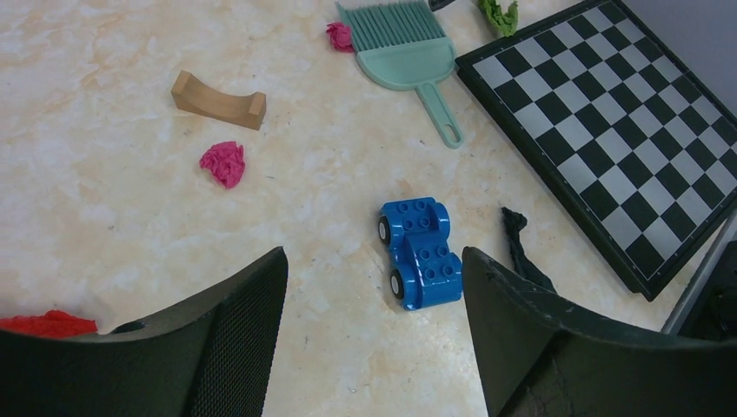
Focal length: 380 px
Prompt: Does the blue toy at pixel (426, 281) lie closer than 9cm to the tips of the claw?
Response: No.

